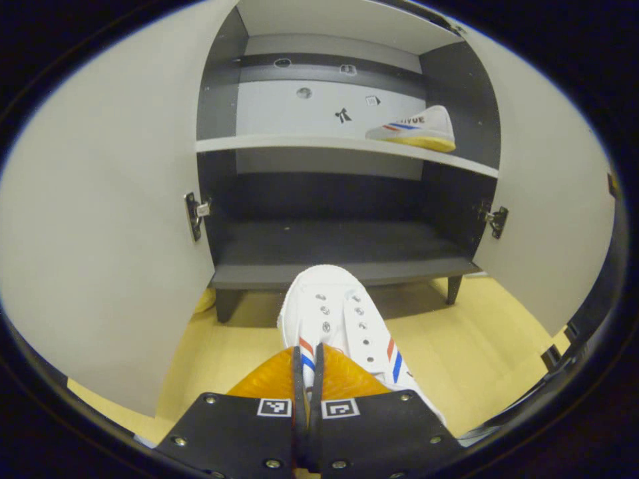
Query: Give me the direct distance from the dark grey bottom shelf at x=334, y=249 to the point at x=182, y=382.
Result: 37.1 cm
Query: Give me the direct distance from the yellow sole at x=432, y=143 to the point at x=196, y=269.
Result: 37.3 cm
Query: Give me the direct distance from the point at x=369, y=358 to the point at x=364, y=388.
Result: 4.8 cm
